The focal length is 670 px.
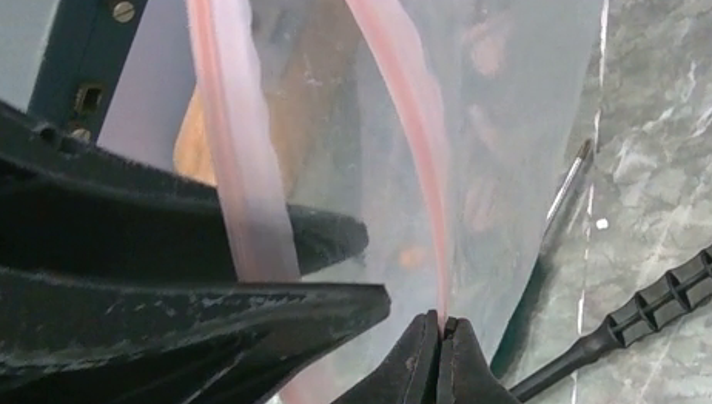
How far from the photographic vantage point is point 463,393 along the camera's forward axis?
0.093 m

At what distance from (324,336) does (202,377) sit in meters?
0.031

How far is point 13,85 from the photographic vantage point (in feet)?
1.105

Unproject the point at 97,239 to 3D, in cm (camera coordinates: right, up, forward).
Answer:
(-5.8, -0.9, 16.4)

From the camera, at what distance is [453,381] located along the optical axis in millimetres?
99

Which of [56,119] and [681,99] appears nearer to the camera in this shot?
[681,99]

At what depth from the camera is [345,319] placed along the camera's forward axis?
17.1cm

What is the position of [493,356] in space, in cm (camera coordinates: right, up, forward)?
(8.4, -9.4, 39.4)

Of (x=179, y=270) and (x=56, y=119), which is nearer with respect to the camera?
(x=179, y=270)

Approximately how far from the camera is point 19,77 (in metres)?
0.334

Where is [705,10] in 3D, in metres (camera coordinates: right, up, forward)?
(0.170, 0.094, 0.308)

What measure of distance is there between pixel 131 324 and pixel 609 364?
0.889 ft

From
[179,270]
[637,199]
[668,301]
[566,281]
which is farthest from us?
[566,281]

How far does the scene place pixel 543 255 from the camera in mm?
373

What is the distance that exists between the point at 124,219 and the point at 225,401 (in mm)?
52

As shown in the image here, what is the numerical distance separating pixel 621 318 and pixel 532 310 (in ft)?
0.215

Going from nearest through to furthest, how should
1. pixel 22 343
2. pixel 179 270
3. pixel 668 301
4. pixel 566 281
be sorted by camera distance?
pixel 22 343, pixel 179 270, pixel 668 301, pixel 566 281

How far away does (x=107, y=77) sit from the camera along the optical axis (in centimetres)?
34.9

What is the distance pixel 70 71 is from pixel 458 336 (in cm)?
27.3

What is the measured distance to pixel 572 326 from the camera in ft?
1.159

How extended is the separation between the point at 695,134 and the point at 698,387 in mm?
122

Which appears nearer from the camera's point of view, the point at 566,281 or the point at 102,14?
the point at 102,14

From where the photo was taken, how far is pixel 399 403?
0.300 ft
